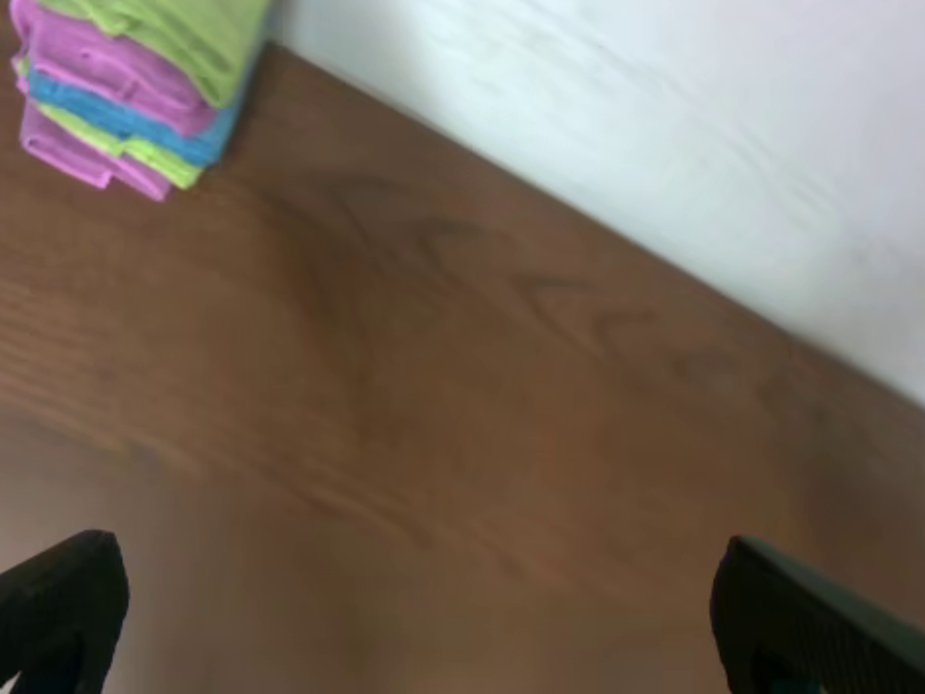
Along the gripper's pointing direction, the cloth at [95, 62] lies ahead of the fingertips by 33 cm.
Relative to where the jaws point in the wrist view, the cloth at [95, 62] is 5 cm up.
The left-right offset of the cloth at [95, 62] with respect to the end effector is 18 cm left.
